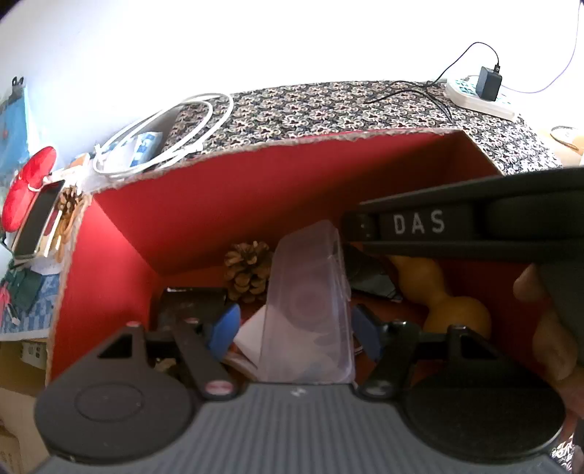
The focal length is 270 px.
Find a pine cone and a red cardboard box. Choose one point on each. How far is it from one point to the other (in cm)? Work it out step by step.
Pine cone: pixel (248, 270), depth ≈ 21.2 cm
Red cardboard box: pixel (219, 215), depth ≈ 20.1 cm
Difference in the image plane ≈ 4.7 cm
Depth difference = 21.2 - 20.1 = 1.1 cm
Straight-line distance = sqrt(difference in the image plane^2 + depth difference^2) = sqrt(4.7^2 + 1.1^2) = 4.8 cm
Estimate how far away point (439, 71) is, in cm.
47.1
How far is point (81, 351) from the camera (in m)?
0.11
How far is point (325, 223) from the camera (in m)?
0.23
